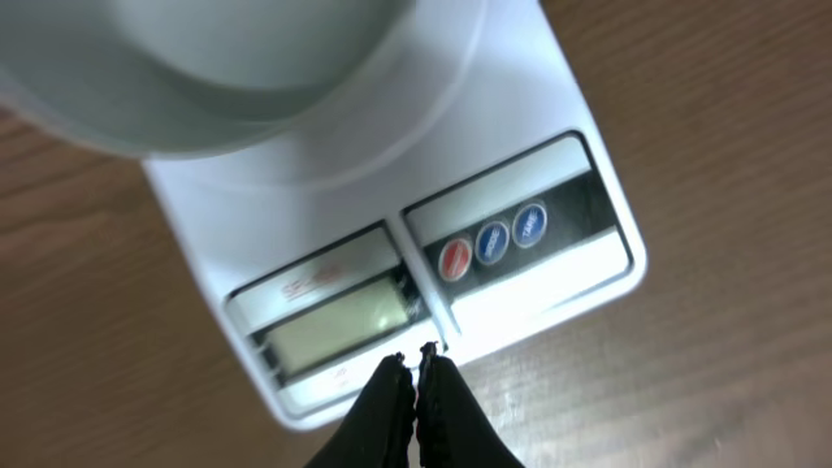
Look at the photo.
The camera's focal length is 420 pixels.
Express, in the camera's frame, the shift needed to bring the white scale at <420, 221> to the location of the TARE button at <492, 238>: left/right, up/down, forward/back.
25 mm right, 6 mm down and 0 mm forward
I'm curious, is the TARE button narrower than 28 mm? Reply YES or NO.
YES
